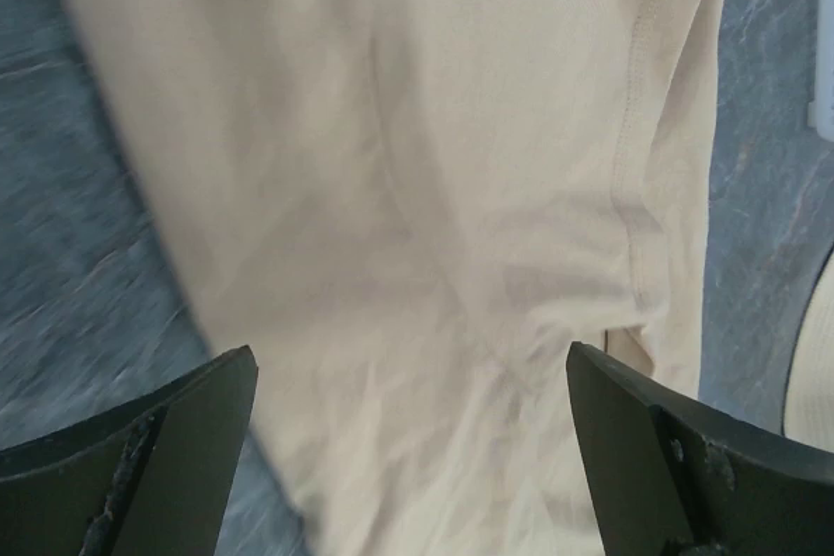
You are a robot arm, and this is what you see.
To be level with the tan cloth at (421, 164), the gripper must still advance 7.6 centimeters.
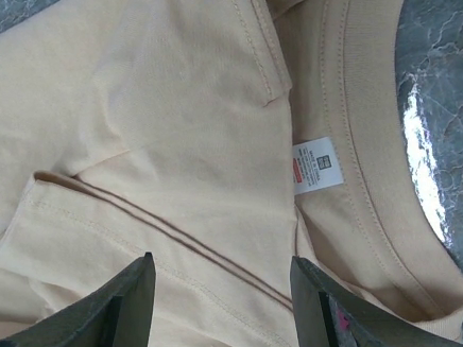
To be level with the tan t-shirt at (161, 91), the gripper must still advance 7.8 centimeters.
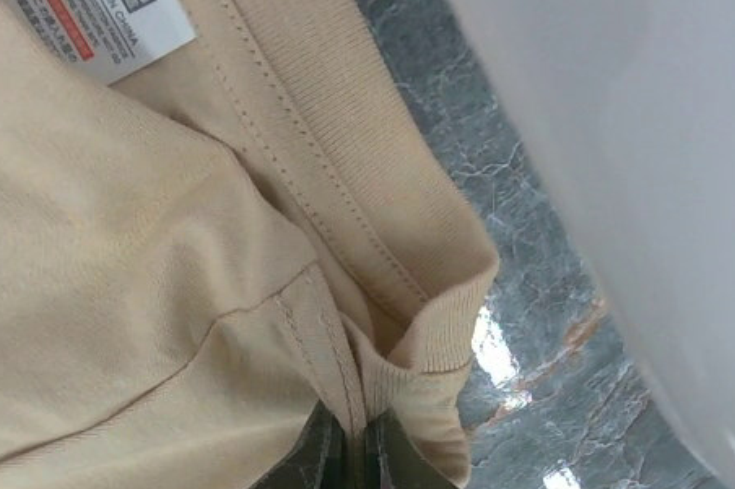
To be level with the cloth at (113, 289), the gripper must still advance 1.3 centimeters.
